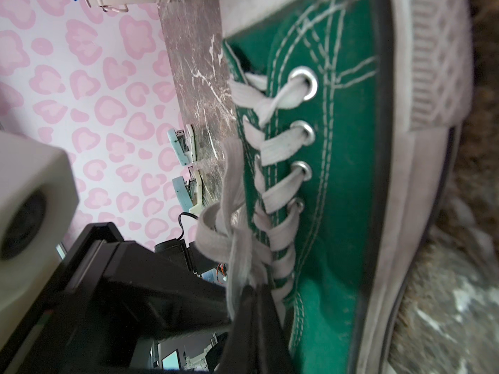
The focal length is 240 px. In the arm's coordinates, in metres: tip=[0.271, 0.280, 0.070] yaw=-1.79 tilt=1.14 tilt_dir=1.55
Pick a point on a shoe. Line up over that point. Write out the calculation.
Shoe: pixel (347, 27)
Going straight down, the gripper lands at: (316, 265)
Error right in the image ≈ -0.007 m (measured in the arm's xy plane; from this camera angle, the point appears right of the landing spot)
Error up in the image ≈ 0.087 m
Image right, in the arm's axes = (cos(yaw), sin(yaw)) = (cos(-1.79), sin(-1.79)) = (-0.217, -0.976)
Image up, in the arm's axes = (-sin(yaw), cos(yaw)) = (0.976, -0.217)
Move = error right · image right + error up · image up = -0.007 · (-0.217, -0.976) + 0.087 · (0.976, -0.217) = (0.086, -0.012) m
Goal = tip + move = (0.271, 0.280) + (0.086, -0.012) = (0.357, 0.268) m
Length of the move = √(0.086² + (-0.012)²) = 0.087 m
Lined up already (within 0.02 m)? 0.087 ≥ 0.02, so no
